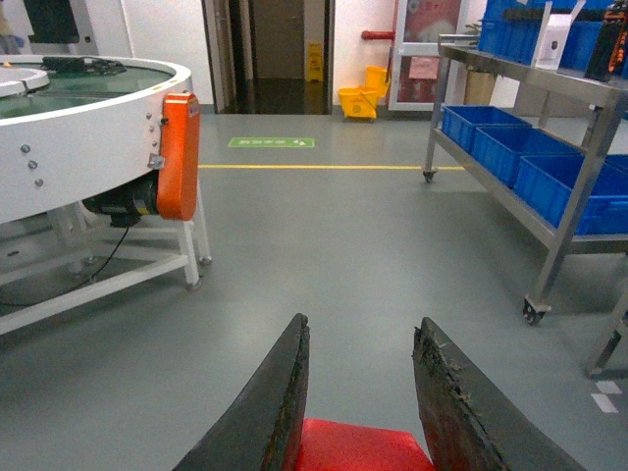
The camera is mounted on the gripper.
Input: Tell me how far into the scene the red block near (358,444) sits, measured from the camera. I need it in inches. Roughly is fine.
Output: 4 in
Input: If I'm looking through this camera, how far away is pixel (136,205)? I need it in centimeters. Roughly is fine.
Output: 138 cm
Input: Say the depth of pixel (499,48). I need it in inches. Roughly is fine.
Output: 81 in
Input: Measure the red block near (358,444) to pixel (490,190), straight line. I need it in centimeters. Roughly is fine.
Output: 199 cm
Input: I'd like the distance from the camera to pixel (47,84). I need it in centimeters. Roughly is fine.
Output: 161 cm
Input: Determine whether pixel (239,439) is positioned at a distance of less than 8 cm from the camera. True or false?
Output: True
